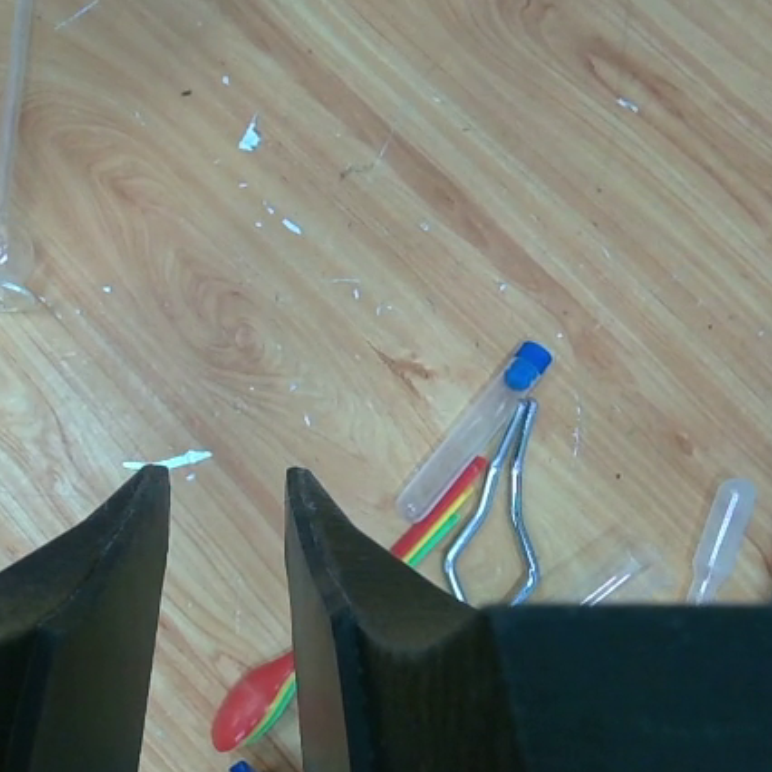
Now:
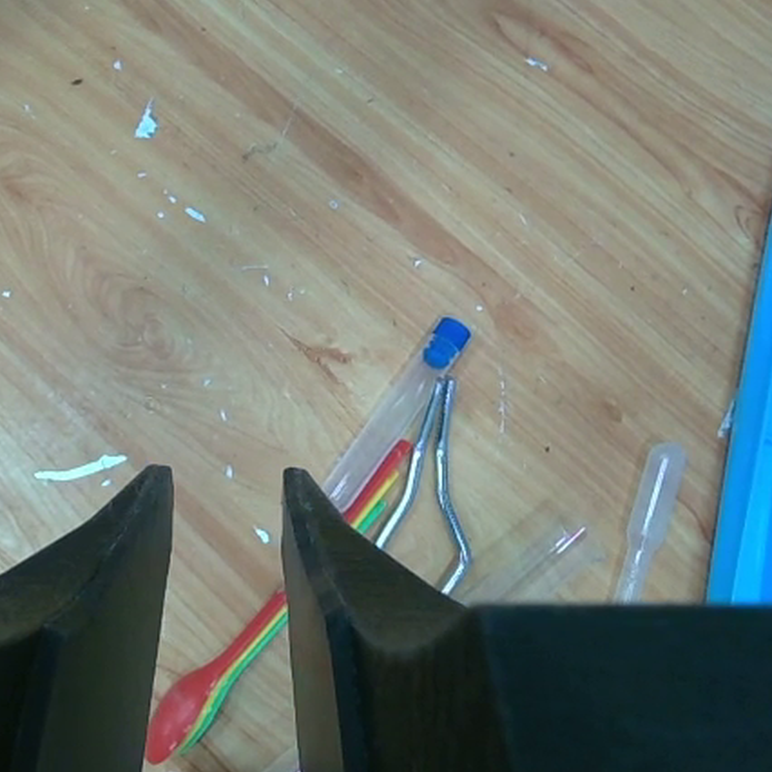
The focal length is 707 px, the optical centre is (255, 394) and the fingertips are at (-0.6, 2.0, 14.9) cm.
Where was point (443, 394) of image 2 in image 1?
[524, 415]
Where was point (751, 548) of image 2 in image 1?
out of view
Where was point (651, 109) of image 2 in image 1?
[737, 156]
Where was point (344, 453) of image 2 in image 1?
[422, 465]
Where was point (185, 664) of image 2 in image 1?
[256, 657]
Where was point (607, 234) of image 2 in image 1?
[688, 273]
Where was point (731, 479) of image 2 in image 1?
out of view
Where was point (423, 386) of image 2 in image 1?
[503, 406]
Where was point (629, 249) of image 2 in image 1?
[709, 288]
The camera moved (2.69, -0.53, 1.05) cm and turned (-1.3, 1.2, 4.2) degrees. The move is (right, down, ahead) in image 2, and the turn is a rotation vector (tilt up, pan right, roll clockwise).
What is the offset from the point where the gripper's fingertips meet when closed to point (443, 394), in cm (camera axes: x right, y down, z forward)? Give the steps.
Match in image 1: (524, 415)
Lens distortion: small
Without the rotation = (524, 415) rotated by (1.3, -1.2, -4.2) degrees = (507, 380)
Disparity in x = 507 - 443 = 64 px
Pixels from centre = 507 - 255 = 252 px
Depth = (focal length * move right - pixels from centre * move ahead) / disparity = (707 * 2.69 - 252 * 1.05) / 64 = (1901.83 - 264.6) / 64 = 1637.23 / 64 = 25.6 cm
Right of the camera = (x - centre x) * depth / focal length = (443 - 255) * 25.6 / 707 = 6.8 cm
Down from the camera = (y - centre y) * depth / focal length = (394 - 394) * 25.6 / 707 = 0.0 cm
From the fingertips = (right, down, depth) - fingertips = (6.8, 0.0, 25.6) - (-0.6, 2.0, 14.9) = (7.4, -2.0, 10.7) cm
Between the fingers? no
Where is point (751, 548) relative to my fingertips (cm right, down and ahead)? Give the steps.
Match in image 1: out of view, so can't triangulate
Estimated depth ≈ 25.3 cm
Right of the camera ≈ 18.0 cm
Down from the camera ≈ 5.6 cm
From the fingertips = (right, down, depth) - fingertips = (18.0, 5.6, 25.3) - (-0.6, 2.0, 14.9) = (18.6, 3.6, 10.4) cm
Between the fingers? no
